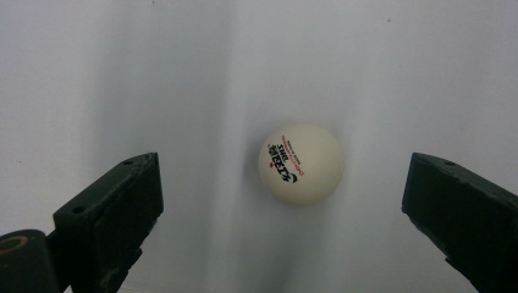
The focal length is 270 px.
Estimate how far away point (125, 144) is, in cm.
16.4
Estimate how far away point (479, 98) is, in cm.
14.2
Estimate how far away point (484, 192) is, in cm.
6.6
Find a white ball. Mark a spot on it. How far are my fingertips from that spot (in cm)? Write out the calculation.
Where the fingertips would meet: at (281, 164), depth ≈ 11.4 cm
White ball: at (301, 158), depth ≈ 11.4 cm
Forward = object depth − fingertip depth = 11.4 − 11.4 = 0.0 cm
Right of the fingertips ≈ 0.8 cm
Down from the fingertips ≈ -0.3 cm
Total distance = √(forward² + right² + down²) = √(0.0² + 0.8² + (-0.3)²) = 0.9 cm
